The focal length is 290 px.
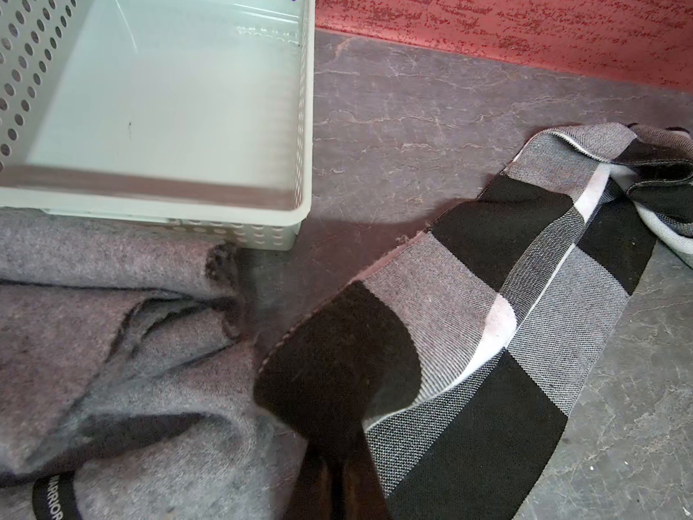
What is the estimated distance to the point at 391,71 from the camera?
1.266 ft

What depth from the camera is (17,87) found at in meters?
0.233

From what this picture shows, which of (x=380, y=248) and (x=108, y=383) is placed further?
(x=380, y=248)

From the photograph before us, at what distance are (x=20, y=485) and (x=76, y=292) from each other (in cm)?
10.3

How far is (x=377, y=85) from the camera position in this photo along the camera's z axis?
0.373m

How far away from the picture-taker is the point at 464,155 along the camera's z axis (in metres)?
0.362

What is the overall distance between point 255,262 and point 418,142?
0.236m

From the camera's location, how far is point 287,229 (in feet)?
0.749

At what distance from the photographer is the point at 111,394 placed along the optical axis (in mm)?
174

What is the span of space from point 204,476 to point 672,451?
1.369ft

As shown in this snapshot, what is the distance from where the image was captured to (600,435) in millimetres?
281

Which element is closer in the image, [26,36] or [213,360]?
[213,360]

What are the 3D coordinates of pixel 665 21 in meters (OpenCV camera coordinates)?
(0.451, -0.318, 0.427)

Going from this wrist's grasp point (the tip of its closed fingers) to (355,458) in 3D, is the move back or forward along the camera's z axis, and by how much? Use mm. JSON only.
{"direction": "back", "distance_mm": 23}

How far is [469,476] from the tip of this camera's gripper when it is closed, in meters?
0.191

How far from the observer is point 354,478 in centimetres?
6.7

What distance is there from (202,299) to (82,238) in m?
0.077

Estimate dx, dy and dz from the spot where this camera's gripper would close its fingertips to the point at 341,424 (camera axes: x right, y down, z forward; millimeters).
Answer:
(2, -7, -15)

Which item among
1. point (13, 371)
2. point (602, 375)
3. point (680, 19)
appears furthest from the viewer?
point (680, 19)

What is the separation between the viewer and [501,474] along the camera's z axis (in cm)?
23.0

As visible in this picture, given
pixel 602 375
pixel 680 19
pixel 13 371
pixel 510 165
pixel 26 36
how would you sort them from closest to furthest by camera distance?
pixel 13 371 < pixel 26 36 < pixel 602 375 < pixel 510 165 < pixel 680 19

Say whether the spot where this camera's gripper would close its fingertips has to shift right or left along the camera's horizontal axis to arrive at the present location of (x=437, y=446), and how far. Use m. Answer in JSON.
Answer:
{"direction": "right", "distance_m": 0.072}

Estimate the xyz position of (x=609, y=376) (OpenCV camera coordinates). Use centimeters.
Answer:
(26.4, 10.9, 30.4)

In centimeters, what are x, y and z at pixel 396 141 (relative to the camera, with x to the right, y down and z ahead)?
(5.9, -13.3, 34.8)

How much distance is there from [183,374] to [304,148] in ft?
0.549

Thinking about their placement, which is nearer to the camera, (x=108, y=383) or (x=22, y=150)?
(x=108, y=383)

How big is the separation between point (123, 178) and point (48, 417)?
19.9 cm
